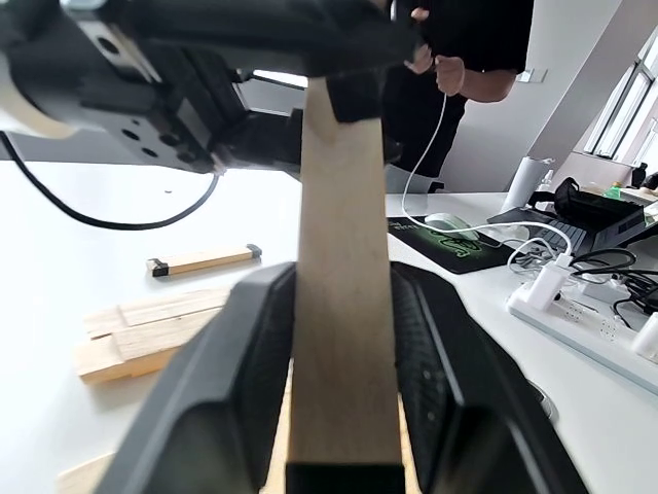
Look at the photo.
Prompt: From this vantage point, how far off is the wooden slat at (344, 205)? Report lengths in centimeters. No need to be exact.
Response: 10 cm

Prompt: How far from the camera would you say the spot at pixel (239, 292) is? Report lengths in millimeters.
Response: 74 mm

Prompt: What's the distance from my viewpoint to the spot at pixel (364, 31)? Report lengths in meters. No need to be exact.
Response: 0.09 m

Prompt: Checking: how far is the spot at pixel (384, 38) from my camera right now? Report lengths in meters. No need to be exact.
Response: 0.09 m

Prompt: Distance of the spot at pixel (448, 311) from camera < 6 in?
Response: Yes

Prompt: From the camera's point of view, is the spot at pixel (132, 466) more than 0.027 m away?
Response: Yes

